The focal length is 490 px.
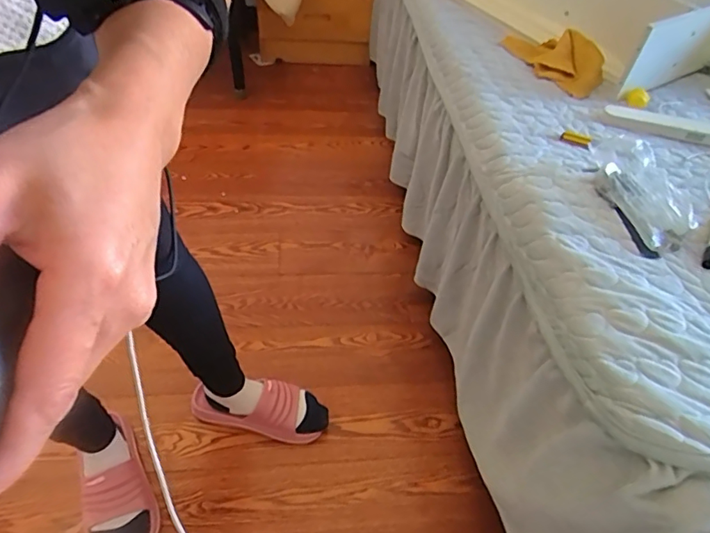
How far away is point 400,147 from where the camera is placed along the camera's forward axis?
124.8cm

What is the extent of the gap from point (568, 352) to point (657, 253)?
207 millimetres

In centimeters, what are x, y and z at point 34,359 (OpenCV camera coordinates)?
(-9.9, 2.8, 15.3)

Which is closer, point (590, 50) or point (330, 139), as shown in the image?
point (590, 50)

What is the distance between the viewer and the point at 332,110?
1.693 metres

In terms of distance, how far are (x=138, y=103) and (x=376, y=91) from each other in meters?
1.579

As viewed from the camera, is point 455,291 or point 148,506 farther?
point 455,291

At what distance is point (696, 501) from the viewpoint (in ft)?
1.323

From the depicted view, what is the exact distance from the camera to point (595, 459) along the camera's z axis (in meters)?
0.489

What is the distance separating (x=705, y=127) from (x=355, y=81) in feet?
3.681

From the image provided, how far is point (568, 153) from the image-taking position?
79.4cm

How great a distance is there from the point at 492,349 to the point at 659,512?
0.353 m

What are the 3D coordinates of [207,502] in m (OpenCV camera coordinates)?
(-0.240, 0.386, 0.807)

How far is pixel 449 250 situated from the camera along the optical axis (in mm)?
940

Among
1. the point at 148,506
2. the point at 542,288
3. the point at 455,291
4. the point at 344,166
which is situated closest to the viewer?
the point at 542,288

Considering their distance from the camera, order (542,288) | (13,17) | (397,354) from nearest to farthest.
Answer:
(13,17)
(542,288)
(397,354)

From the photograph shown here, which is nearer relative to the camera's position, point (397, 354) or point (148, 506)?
point (148, 506)

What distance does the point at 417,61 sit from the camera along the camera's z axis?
112.8 centimetres

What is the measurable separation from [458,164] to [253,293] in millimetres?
526

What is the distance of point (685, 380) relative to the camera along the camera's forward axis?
47.6cm

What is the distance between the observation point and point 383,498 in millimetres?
833

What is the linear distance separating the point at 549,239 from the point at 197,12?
1.639 ft

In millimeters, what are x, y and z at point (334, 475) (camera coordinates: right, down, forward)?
(-35, 365, 858)
